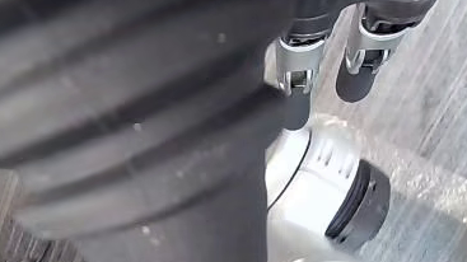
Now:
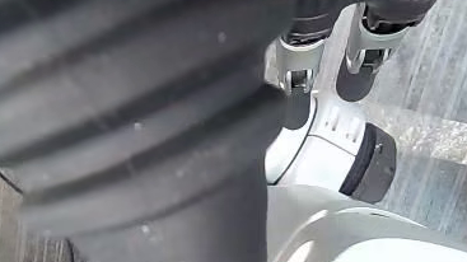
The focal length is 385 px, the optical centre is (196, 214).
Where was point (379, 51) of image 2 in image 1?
on the gripper
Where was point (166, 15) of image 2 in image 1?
on the gripper
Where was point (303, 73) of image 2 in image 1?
on the gripper
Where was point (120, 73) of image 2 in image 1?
on the gripper
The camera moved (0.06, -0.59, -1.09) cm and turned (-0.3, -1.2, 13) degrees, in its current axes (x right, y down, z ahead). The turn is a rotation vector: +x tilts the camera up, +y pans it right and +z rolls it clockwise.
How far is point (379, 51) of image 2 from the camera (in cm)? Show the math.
Same point in image 1: it moves with the camera, so can't triangulate
Estimated depth: about 12.9 cm
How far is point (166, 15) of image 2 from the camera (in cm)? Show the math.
Same point in image 1: it moves with the camera, so can't triangulate
Estimated depth: about 3.7 cm
